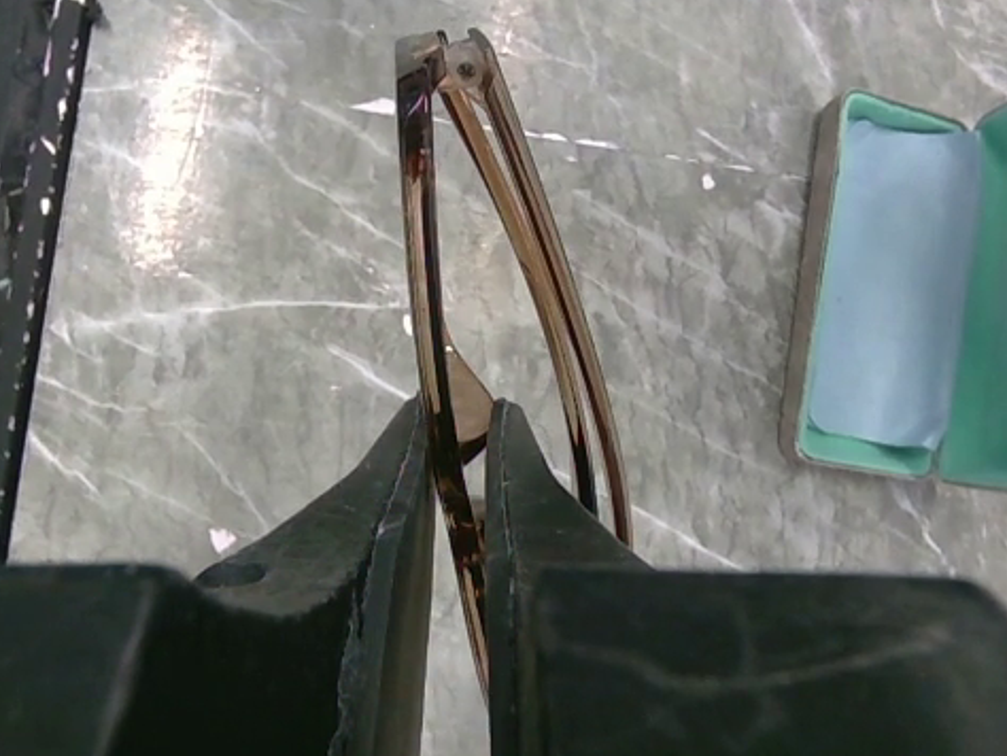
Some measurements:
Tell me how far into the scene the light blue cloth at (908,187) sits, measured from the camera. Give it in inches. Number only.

14

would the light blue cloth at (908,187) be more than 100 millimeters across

No.

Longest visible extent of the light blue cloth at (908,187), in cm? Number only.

14

